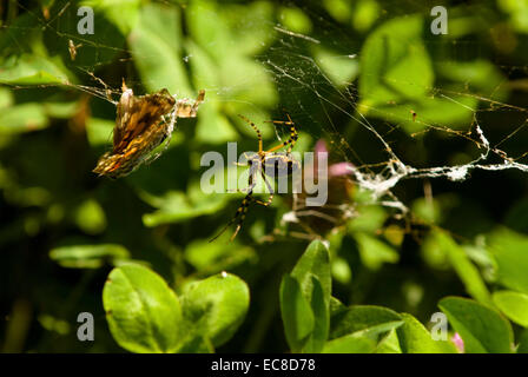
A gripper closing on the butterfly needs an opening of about 17 millimetres.
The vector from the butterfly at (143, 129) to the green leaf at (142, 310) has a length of 48 millimetres.
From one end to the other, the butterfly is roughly 36 millimetres.
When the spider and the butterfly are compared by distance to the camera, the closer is the butterfly.
